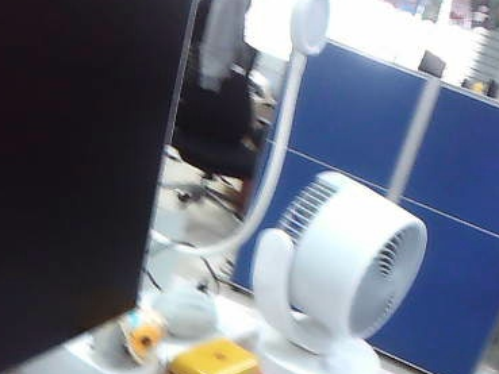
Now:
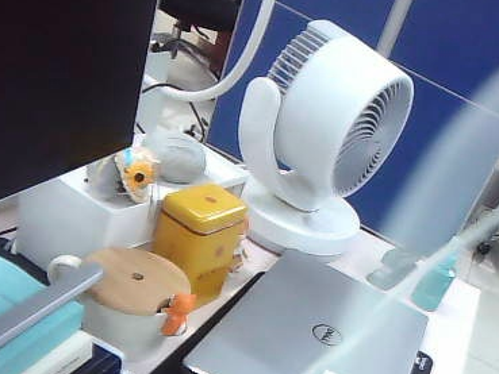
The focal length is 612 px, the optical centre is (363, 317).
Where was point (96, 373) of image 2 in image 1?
out of view
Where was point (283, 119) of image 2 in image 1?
[295, 269]
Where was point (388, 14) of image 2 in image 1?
[399, 157]
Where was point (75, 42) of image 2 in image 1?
[73, 220]
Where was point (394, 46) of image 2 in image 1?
[406, 185]
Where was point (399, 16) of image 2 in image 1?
[409, 159]
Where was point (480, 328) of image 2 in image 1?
out of view
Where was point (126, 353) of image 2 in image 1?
out of view
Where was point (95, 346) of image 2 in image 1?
out of view
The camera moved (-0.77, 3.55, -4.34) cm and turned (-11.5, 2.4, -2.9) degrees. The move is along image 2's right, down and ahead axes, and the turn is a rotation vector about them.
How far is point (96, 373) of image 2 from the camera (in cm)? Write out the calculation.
Match in image 1: out of view, so can't triangulate
Estimated depth ≈ 53.4 cm
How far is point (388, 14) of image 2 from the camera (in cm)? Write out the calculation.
Match in image 1: (399, 157)
Lens distortion: small
With the camera's turn undone = (399, 157) rotated by (11.5, -2.4, 2.9) degrees = (387, 19)
Shift in y = 19 - 14 = 5 px, too small to triangulate
Estimated depth ≈ 246.3 cm
